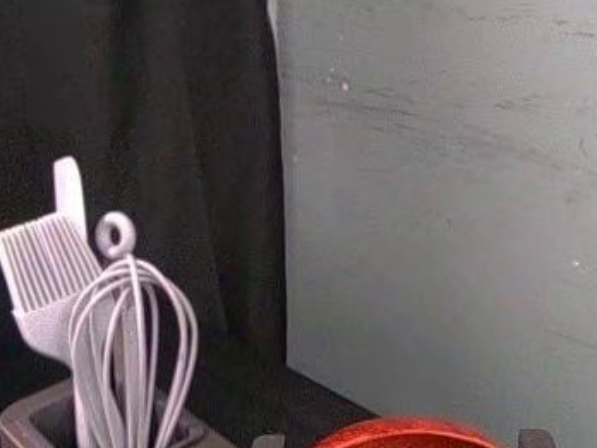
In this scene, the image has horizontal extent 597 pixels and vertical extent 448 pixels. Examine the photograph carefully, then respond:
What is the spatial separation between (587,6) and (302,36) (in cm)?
37.1

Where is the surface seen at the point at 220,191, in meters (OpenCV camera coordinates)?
(-0.106, -0.045, 0.946)

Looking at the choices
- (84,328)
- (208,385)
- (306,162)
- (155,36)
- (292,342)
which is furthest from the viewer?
(292,342)

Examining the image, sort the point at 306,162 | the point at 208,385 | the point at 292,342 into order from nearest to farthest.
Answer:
the point at 208,385 → the point at 306,162 → the point at 292,342

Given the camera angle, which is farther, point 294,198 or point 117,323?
point 294,198

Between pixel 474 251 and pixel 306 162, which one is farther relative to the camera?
pixel 306 162

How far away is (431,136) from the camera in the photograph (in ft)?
2.55

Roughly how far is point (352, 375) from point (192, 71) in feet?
1.58

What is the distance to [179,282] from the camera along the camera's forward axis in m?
0.98

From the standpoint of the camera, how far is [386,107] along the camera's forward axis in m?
0.81

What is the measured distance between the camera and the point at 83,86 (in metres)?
0.83

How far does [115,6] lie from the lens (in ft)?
2.66

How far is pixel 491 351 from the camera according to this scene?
80.6 centimetres

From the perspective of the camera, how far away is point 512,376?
0.80 meters

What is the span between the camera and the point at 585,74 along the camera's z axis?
0.63 m

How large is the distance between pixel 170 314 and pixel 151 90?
319 millimetres

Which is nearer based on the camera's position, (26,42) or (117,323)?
(117,323)

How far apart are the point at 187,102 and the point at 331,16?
0.22 meters

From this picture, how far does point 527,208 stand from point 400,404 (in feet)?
1.19

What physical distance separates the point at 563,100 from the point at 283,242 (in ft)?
1.54

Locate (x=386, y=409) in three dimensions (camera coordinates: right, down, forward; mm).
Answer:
(127, 265, 964)

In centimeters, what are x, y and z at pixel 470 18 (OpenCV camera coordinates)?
(18.3, -21.9, 70.0)

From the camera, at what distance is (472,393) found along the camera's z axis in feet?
2.77
